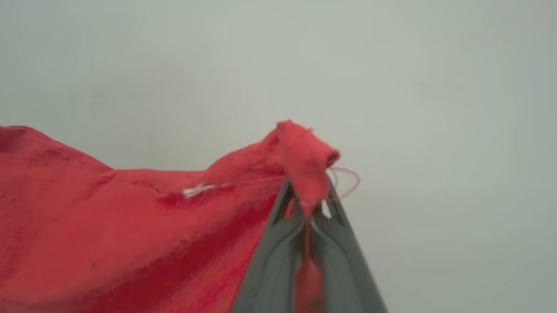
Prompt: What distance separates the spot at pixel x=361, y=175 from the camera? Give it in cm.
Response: 37.4

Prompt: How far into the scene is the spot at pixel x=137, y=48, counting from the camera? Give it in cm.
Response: 43.6

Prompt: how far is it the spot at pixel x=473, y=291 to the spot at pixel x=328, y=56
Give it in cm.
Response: 35.3

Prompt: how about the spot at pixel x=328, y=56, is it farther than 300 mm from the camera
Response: Yes

